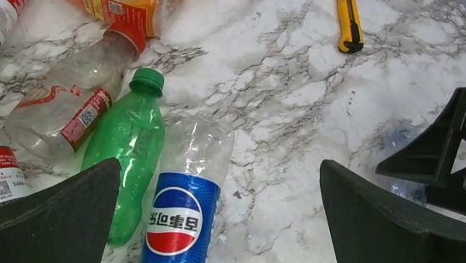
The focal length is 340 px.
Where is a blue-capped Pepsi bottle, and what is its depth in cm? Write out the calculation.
Position in the image: (198, 146)
Edges: (149, 214), (212, 227)
Size in the image = √((212 - 149)² + (227 - 214)²) = 64 px
Physical size ≈ 5.2 cm
Depth = focal length · physical size / size in the image = 340 · 5.2 / 64 = 27.6 cm
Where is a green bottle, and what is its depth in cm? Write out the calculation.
Position in the image: (130, 133)
Edges: (89, 144), (155, 164)
Size in the image = √((155 - 89)² + (164 - 144)²) = 69 px
Physical size ≈ 5.5 cm
Depth = focal length · physical size / size in the image = 340 · 5.5 / 69 = 27.1 cm
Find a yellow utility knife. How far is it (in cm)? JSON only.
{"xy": [350, 44], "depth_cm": 46.6}
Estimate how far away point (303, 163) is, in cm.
39.0
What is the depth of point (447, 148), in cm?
31.5
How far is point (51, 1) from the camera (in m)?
0.36
